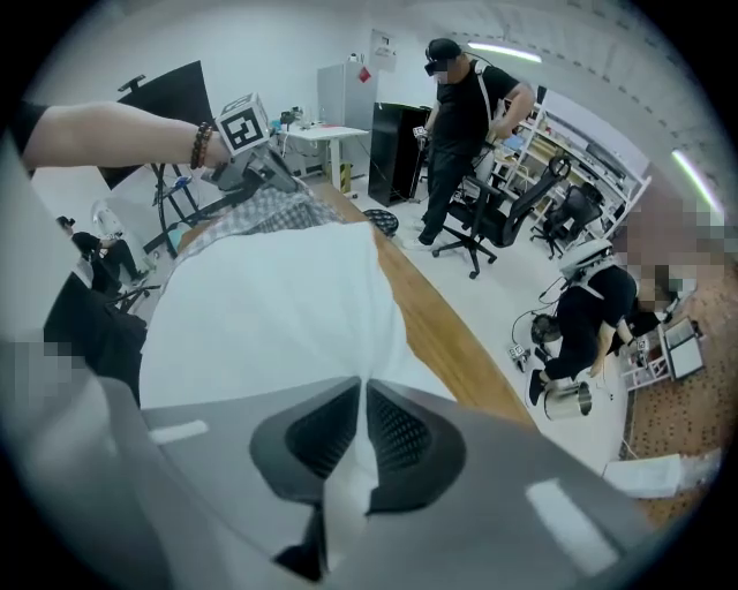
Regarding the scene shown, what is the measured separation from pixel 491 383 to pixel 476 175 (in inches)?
49.04

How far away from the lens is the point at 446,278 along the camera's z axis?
1319mm

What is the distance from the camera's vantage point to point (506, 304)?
1.224 m

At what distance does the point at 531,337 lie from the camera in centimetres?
107.8

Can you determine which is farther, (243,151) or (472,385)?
(472,385)

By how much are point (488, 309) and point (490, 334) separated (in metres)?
0.207

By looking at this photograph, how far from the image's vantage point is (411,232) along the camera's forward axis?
5.189 feet

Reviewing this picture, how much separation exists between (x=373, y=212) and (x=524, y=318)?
152.2cm

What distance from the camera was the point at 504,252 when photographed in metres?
1.576

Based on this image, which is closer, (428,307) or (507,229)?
(428,307)

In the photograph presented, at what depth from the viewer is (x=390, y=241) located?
442 millimetres

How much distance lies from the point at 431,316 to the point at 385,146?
165.9 centimetres

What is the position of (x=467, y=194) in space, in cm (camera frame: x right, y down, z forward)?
(71.5, -69.8, 110.0)

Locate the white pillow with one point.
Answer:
(277,310)

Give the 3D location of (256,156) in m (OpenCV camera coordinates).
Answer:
(-0.170, -0.202, 0.201)

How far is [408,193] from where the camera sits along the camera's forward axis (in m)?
1.797

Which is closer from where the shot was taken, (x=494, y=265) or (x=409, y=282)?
(x=409, y=282)

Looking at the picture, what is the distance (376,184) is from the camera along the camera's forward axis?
1.706m
